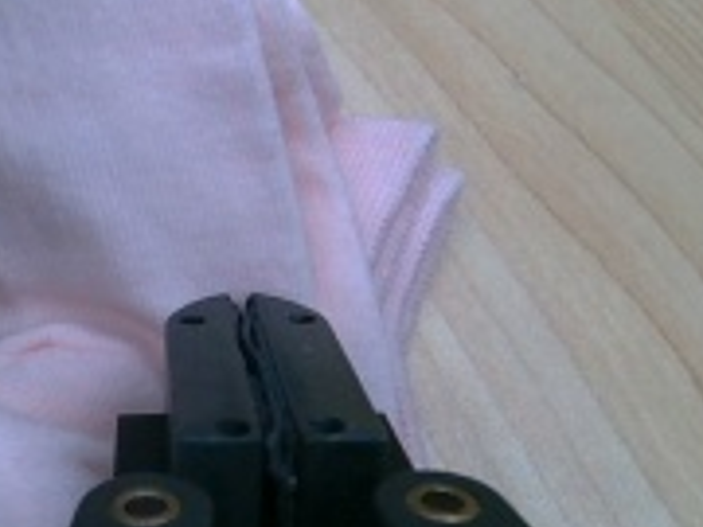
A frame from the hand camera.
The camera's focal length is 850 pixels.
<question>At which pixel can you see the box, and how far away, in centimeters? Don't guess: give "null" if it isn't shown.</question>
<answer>null</answer>
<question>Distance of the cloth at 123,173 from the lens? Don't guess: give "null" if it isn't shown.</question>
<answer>9.6 cm</answer>
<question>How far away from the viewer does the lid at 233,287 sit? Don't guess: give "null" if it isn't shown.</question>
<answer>null</answer>
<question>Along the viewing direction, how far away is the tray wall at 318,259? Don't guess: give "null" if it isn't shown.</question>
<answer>null</answer>
